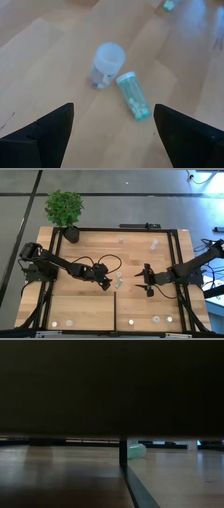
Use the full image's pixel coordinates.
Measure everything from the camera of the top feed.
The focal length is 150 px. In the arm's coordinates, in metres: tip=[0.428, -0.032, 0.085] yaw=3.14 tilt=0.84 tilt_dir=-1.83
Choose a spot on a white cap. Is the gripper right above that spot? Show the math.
White cap: at (108, 65)
Spot straight below the gripper: (90, 131)
Gap right in the picture ≈ 0.005 m
Gap up in the picture ≈ 0.058 m
Picture right, in the arm's axes = (cos(yaw), sin(yaw)) = (cos(3.14), sin(3.14)) = (-1.000, 0.002)
Picture up, in the arm's axes = (-sin(yaw), cos(yaw)) = (-0.002, -1.000)
Move = gap right * picture right + gap up * picture up = 0.005 * (-1.000, 0.002) + 0.058 * (-0.002, -1.000) = (-0.005, -0.058) m
New position = tip + move = (0.428, -0.032) + (-0.005, -0.058) = (0.423, -0.090) m
Length of the move = sqrt((-0.005)^2 + (-0.058)^2) = 0.058 m
Lined up (within 0.02 m)? 0.058 >= 0.02, so no
